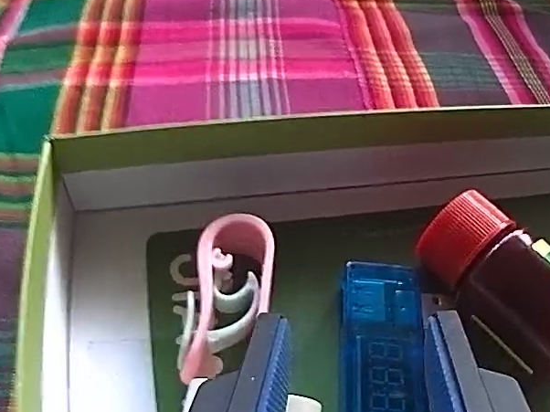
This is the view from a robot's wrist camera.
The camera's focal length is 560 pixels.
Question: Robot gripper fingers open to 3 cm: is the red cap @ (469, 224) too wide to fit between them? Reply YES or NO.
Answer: NO

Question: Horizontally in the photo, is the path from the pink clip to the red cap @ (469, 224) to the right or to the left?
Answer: Right

